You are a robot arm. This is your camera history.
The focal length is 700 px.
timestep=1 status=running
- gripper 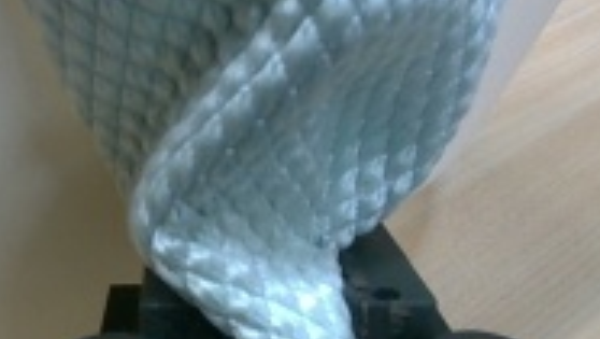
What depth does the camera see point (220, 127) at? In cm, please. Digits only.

7.0

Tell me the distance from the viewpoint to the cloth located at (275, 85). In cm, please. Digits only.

6.9

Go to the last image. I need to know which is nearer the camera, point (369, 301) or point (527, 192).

point (369, 301)

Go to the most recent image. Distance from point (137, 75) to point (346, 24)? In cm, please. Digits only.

2.3

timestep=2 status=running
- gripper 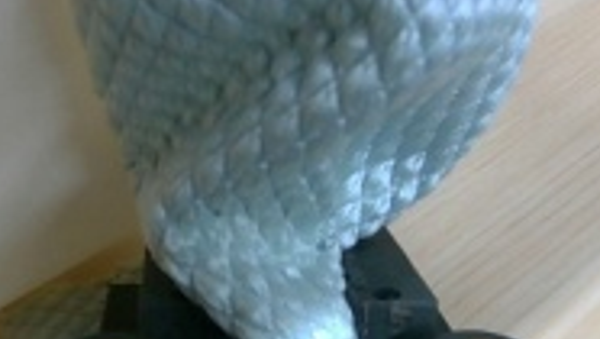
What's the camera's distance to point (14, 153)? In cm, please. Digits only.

13.3

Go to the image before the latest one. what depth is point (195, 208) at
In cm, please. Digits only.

7.4

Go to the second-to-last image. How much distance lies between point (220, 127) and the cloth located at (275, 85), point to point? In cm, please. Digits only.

0.7

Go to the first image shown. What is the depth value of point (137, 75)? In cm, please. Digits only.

7.4

